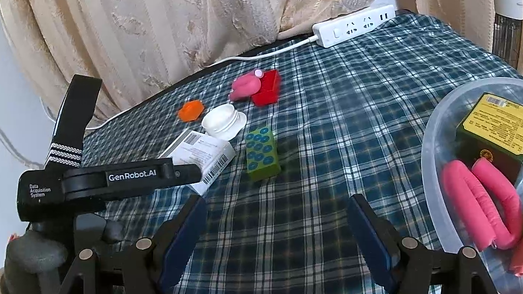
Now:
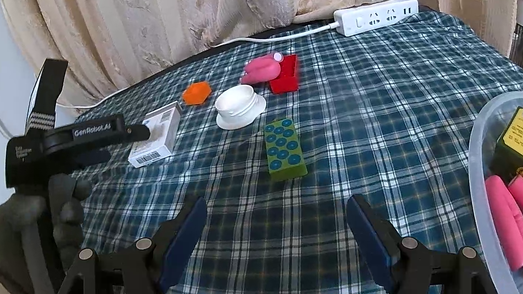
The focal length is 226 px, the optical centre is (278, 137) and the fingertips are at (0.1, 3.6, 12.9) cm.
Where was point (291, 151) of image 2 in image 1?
[266, 153]
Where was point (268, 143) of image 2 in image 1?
[248, 149]
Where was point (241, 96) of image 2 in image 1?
[224, 114]
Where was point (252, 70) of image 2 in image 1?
[237, 87]
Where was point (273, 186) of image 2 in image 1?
[252, 185]
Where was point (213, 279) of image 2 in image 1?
[202, 266]
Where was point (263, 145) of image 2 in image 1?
[245, 151]
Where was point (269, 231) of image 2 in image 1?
[247, 222]
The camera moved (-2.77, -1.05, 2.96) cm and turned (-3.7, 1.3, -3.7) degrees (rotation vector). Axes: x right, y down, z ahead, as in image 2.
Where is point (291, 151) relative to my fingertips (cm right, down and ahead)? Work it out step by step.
Match in image 1: (266, 153)
Lens distortion: small
Without the rotation = (266, 153) rotated by (3.7, -1.3, 3.7) degrees = (260, 137)
Disparity in x = 260 - 291 = -31 px
Pixels from centre = 260 - 278 = -18 px
Depth = (focal length * move right - pixels from centre * move ahead) / disparity = (226 * (-2.77) - (-18) * 2.96) / (-31) = (-626.02 - (-53.28)) / (-31) = -572.74 / (-31) = 18.5 cm
Right of the camera = (x - centre x) * depth / focal length = (291 - 278) * 18.5 / 226 = 1.1 cm
Down from the camera = (y - centre y) * depth / focal length = (151 - 137) * 18.5 / 226 = 1.1 cm
From the fingertips = (right, down, depth) - fingertips = (1.1, 1.1, 18.5) - (0.1, 3.6, 12.9) = (1.0, -2.5, 5.6) cm
Between the fingers? no
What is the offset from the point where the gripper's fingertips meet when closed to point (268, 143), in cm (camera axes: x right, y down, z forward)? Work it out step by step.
Match in image 1: (248, 149)
Lens distortion: small
Without the rotation = (248, 149) rotated by (3.7, -1.3, 3.7) degrees = (243, 132)
Disparity in x = 243 - 268 = -25 px
Pixels from centre = 243 - 278 = -35 px
Depth = (focal length * move right - pixels from centre * move ahead) / disparity = (226 * (-2.77) - (-35) * 2.96) / (-25) = (-626.02 - (-103.6)) / (-25) = -522.42 / (-25) = 20.9 cm
Right of the camera = (x - centre x) * depth / focal length = (268 - 278) * 20.9 / 226 = -0.9 cm
Down from the camera = (y - centre y) * depth / focal length = (143 - 137) * 20.9 / 226 = 0.6 cm
From the fingertips = (right, down, depth) - fingertips = (-0.9, 0.6, 20.9) - (0.1, 3.6, 12.9) = (-1.0, -3.0, 8.0) cm
Between the fingers? no
